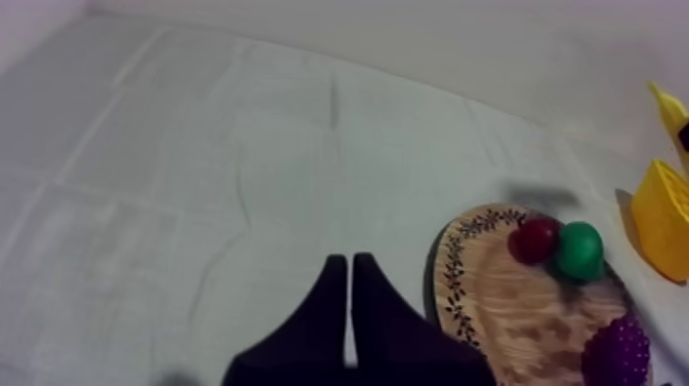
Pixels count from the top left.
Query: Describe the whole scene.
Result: A pale, creased covering fills most of the view, with two dark gripper fingers at the bottom. On the right, a round wooden board with a dark leafy pattern on its rim holds a red, a green and a bumpy purple object. Something yellow is at the right edge.
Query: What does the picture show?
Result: A gripper's dark fingers are above a pale, creased surface, with a round wooden board holding colourful objects and a yellow item beside it.
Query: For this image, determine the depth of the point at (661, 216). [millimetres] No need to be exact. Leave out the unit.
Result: 467
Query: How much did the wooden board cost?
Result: The photo can't tell.
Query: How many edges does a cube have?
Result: Twelve.
